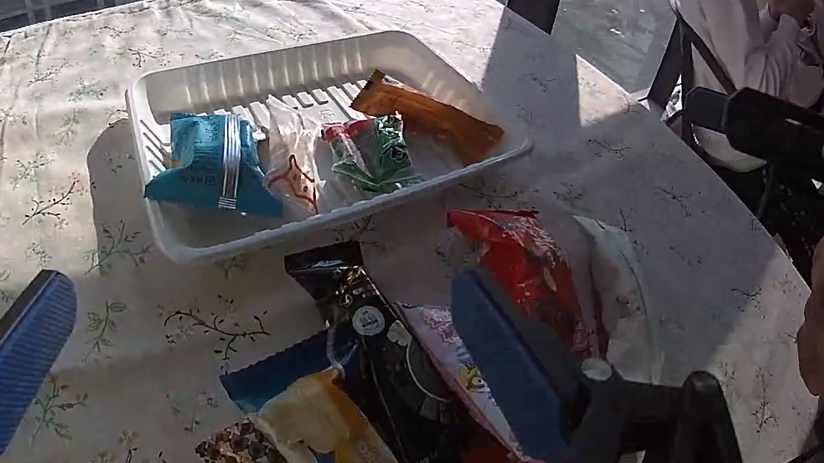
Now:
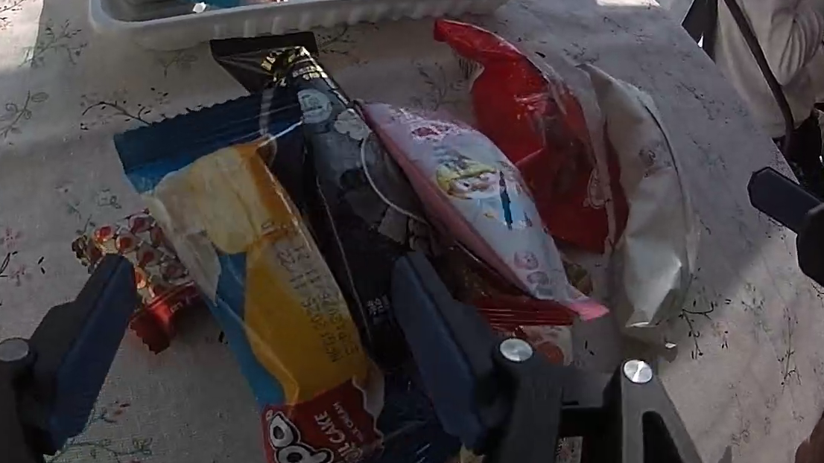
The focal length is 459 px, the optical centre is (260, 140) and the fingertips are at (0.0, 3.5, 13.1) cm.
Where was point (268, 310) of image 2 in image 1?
out of view
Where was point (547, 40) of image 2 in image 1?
[540, 187]
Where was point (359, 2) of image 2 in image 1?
[384, 207]
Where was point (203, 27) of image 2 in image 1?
[259, 247]
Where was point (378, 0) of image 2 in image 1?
[399, 199]
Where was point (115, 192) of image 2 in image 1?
[211, 395]
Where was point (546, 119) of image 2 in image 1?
[539, 301]
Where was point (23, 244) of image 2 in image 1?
[141, 442]
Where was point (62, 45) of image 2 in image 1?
[124, 251]
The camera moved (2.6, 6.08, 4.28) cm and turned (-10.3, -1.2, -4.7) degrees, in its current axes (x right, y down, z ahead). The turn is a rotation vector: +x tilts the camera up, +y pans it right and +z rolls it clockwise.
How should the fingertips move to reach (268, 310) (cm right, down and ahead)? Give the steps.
Same point in image 1: out of view, so can't triangulate
Depth by eye ~ 9.4 cm
Right of the camera ~ 0.2 cm
Down from the camera ~ 3.7 cm
Offset = (right, down, depth) - fingertips = (0.2, 3.7, 9.4) - (0.0, 3.5, 13.1) = (0.2, 0.2, -3.7) cm
Would the fingertips close on that exact spot? maybe
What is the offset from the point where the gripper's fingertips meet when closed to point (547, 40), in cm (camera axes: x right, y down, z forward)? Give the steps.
Same point in image 1: (540, 187)
Lens distortion: too large to triangulate
Depth by eye ~ 23.8 cm
Right of the camera ~ 17.8 cm
Down from the camera ~ -6.2 cm
Offset = (right, down, depth) - fingertips = (17.8, -6.2, 23.8) - (0.0, 3.5, 13.1) = (17.8, -9.7, 10.7) cm
Would the fingertips close on that exact spot? no
